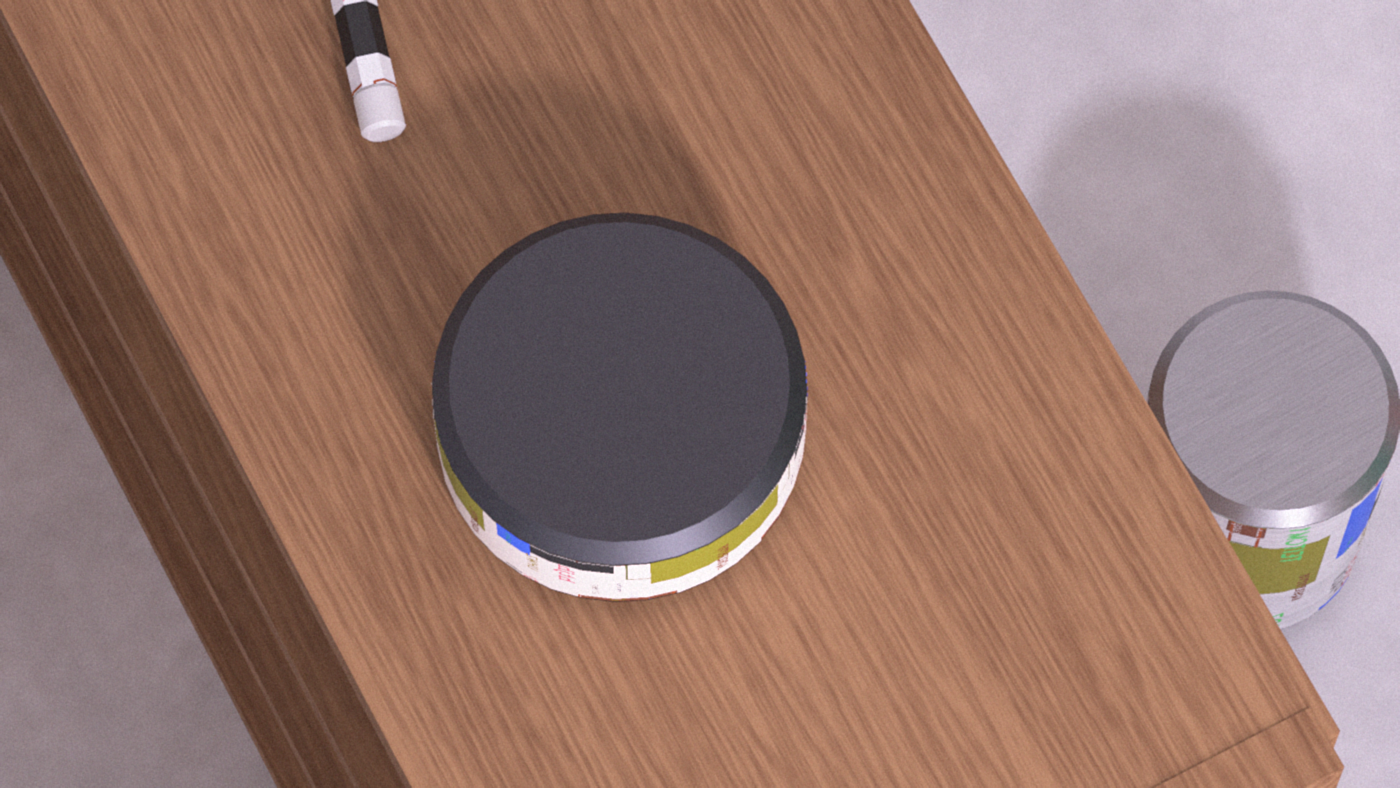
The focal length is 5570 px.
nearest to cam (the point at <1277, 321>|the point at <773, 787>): point at <773, 787>
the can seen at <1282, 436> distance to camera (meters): 1.6
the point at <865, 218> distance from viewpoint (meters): 1.3
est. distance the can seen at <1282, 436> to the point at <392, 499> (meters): 0.4
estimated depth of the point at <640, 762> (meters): 1.3
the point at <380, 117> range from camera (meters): 1.3
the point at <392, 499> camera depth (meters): 1.3
